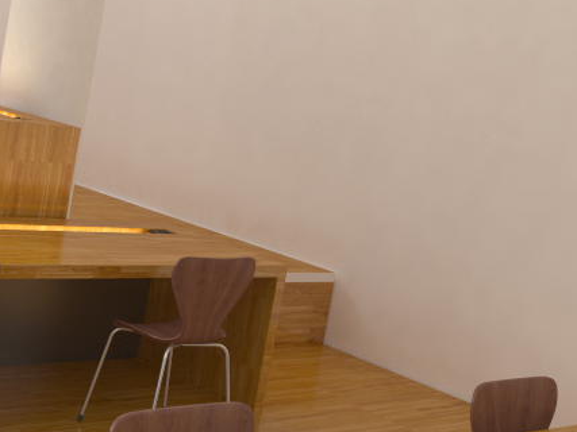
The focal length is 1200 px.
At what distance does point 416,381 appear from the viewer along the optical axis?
5923 millimetres

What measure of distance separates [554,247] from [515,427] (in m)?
2.32

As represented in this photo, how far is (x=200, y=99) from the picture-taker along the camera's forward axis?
6979 mm

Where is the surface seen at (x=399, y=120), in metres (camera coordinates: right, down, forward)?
(0.54, -0.47, 6.02)

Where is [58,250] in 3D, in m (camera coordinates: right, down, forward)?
(-0.81, 0.12, 4.21)

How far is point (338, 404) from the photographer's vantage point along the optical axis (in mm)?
5245

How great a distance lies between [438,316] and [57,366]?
1.88m

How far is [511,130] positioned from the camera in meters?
5.60

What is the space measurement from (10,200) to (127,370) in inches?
36.0

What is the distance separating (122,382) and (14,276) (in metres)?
1.19

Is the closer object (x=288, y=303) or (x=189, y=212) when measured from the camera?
(x=288, y=303)

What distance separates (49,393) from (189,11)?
10.3 feet

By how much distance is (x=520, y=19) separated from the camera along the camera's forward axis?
5567mm

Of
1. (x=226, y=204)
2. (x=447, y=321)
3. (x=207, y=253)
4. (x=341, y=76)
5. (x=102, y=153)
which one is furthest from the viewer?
(x=102, y=153)

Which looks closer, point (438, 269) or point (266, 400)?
point (266, 400)

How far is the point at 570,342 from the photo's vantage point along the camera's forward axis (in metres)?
5.39

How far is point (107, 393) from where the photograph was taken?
15.5ft

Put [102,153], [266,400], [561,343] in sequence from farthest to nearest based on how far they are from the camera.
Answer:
[102,153] > [561,343] > [266,400]

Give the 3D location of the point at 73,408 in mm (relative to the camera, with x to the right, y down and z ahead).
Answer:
(-797, 713, 4468)

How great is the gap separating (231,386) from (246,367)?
12 cm

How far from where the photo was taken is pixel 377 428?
5.01 m

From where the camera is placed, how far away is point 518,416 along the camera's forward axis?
324cm
